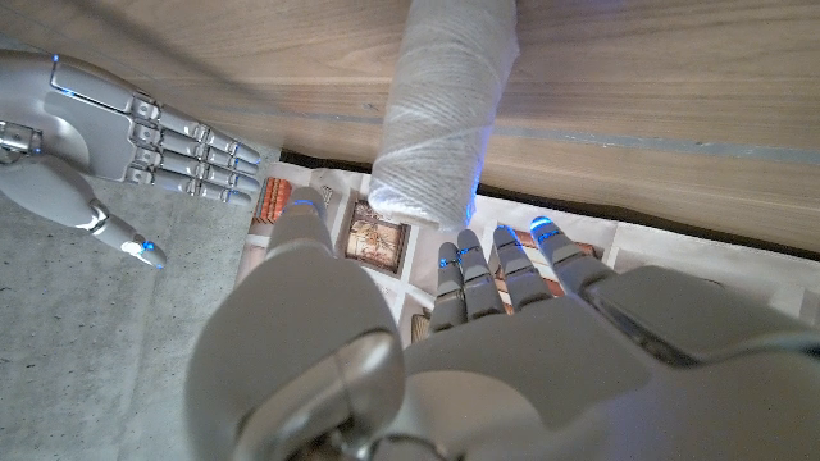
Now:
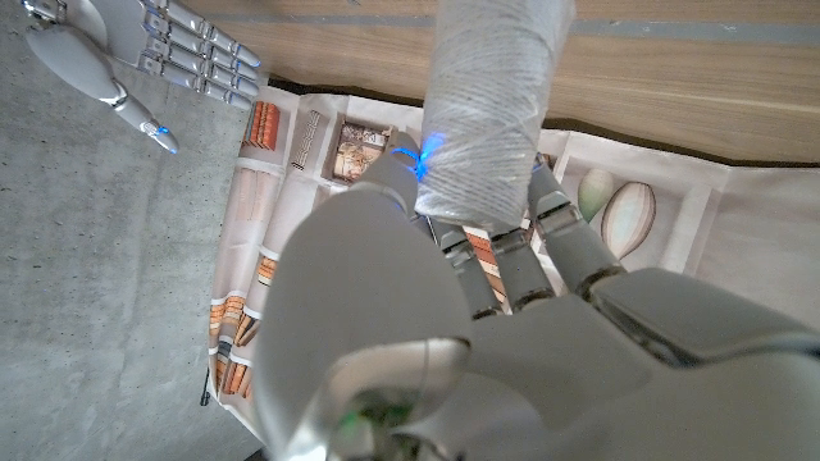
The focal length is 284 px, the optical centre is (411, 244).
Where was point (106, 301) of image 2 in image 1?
[103, 393]
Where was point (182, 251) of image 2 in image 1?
[188, 329]
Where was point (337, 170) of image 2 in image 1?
[350, 250]
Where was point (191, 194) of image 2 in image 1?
[199, 269]
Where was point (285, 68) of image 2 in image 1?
[296, 146]
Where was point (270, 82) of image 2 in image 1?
[282, 157]
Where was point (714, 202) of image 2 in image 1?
[810, 306]
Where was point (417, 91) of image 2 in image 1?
hidden
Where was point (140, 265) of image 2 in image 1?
[142, 350]
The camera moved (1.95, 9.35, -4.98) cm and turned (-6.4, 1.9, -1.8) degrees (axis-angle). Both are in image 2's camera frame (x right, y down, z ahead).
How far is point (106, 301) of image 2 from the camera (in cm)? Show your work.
Match in image 1: (103, 393)
Lens distortion: small, but non-square pixels can throw off triangulation
Depth by eye ≈ 74.1 cm
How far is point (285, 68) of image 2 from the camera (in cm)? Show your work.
Match in image 1: (296, 146)
Lens distortion: small, but non-square pixels can throw off triangulation
Depth by eye ≈ 67.9 cm
